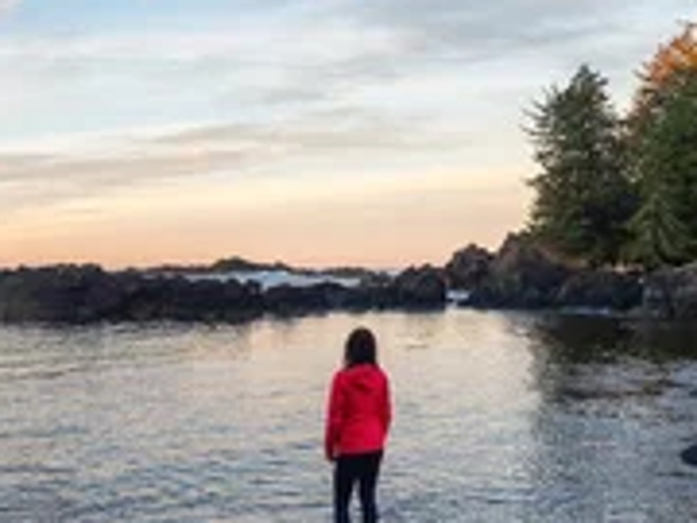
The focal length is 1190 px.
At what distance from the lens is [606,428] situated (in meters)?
26.9

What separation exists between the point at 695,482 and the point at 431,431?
6.80 meters

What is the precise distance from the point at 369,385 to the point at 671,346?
38.6 m

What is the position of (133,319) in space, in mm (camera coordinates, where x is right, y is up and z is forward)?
(-13312, -3605, 72938)

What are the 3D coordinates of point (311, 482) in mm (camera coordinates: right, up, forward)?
(-671, -3643, 20018)

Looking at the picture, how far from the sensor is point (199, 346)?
169 feet

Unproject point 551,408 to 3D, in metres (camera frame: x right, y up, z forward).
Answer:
(4.55, -3.48, 29.94)

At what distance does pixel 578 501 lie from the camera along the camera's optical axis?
1893 centimetres

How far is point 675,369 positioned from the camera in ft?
131

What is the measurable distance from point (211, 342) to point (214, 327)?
40.5 ft

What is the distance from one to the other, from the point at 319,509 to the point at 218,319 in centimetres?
5580

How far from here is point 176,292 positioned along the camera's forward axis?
7872 centimetres

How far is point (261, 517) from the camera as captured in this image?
17316 mm

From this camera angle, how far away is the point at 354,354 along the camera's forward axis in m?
12.5

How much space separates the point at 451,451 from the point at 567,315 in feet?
165

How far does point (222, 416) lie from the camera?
28.5m

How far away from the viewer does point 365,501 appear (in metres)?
12.9
